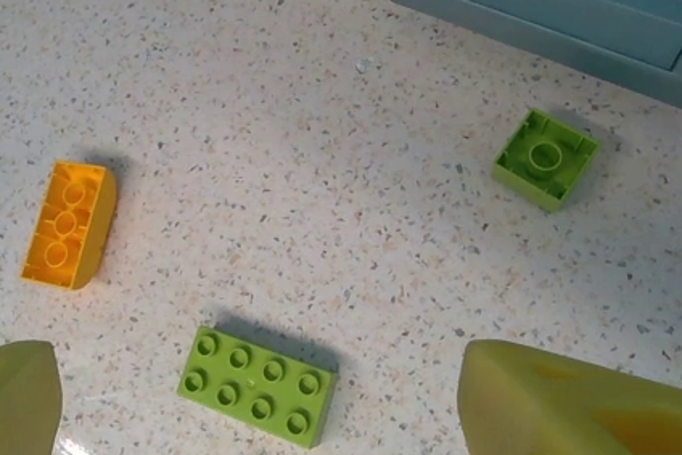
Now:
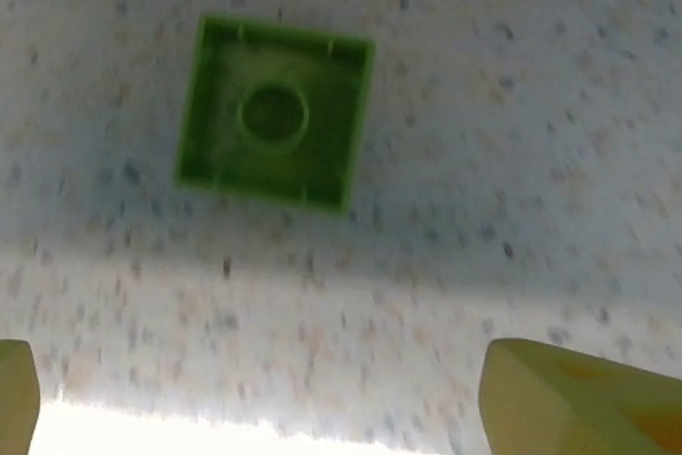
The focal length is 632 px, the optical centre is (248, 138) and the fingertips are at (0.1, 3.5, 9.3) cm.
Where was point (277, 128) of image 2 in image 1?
[544, 163]
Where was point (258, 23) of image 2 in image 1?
[553, 121]
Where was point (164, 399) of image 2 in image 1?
[428, 272]
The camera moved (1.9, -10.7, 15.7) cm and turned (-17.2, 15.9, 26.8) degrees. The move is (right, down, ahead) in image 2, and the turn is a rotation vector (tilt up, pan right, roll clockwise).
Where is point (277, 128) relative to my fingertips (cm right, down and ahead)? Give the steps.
Match in image 1: (544, 163)
Lens distortion: small
With the camera's turn undone = (544, 163) rotated by (17.2, -15.9, -26.8) degrees = (303, -115)
Disparity in y = -115 - 128 = -243 px
Pixels from centre = -115 - 138 = -253 px
Depth = (focal length · move down - pixels from centre · move ahead) / disparity = (632 · (-10.7) - (-253) · 15.7) / (-243) = (-6762.4 - (-3972.1)) / (-243) = -2790.3 / (-243) = 11.5 cm
Right of the camera = (x - centre x) · depth / focal length = (277 - 248) · 11.5 / 632 = 0.5 cm
Down from the camera = (y - centre y) · depth / focal length = (128 - 138) · 11.5 / 632 = -0.2 cm
From the fingertips = (right, down, depth) - fingertips = (0.5, -0.2, 11.5) - (0.1, 3.5, 9.3) = (0.4, -3.7, 2.2) cm
Between the fingers? no
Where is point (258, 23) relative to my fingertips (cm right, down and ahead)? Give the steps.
Match in image 1: (553, 121)
Lens distortion: small
With the camera's turn undone = (553, 121) rotated by (17.2, -15.9, -26.8) degrees = (295, -160)
Disparity in y = -160 - 23 = -183 px
Pixels from centre = -160 - 138 = -298 px
Depth = (focal length · move down - pixels from centre · move ahead) / disparity = (632 · (-10.7) - (-298) · 15.7) / (-183) = (-6762.4 - (-4678.6)) / (-183) = -2083.8 / (-183) = 11.4 cm
Right of the camera = (x - centre x) · depth / focal length = (258 - 248) · 11.4 / 632 = 0.2 cm
Down from the camera = (y - centre y) · depth / focal length = (23 - 138) · 11.4 / 632 = -2.1 cm
From the fingertips = (right, down, depth) - fingertips = (0.2, -2.1, 11.4) - (0.1, 3.5, 9.3) = (0.1, -5.6, 2.1) cm
Between the fingers? no
